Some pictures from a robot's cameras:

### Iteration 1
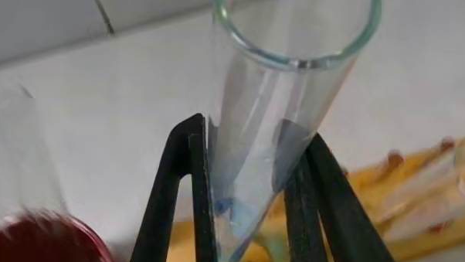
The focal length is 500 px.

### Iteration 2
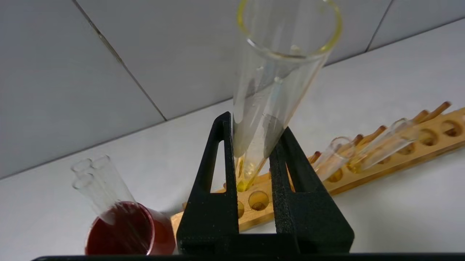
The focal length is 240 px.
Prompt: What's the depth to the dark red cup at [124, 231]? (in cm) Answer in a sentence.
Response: It's about 30.3 cm away.

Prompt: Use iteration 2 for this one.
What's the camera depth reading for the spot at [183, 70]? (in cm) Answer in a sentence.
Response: The depth is 34.4 cm.

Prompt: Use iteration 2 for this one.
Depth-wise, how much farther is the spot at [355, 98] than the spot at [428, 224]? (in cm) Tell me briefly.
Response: 9.5 cm, approximately.

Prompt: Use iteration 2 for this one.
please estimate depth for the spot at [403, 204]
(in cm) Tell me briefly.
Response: Approximately 31.8 cm.

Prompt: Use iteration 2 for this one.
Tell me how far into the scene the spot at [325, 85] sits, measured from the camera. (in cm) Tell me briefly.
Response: 41.7 cm from the camera.

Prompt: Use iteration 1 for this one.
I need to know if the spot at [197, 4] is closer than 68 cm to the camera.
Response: Yep.

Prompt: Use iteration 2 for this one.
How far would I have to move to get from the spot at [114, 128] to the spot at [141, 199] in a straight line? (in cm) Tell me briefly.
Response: Best guess: 13.2 cm.

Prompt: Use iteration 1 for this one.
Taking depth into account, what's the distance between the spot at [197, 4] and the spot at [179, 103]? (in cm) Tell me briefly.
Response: Approximately 7.9 cm.

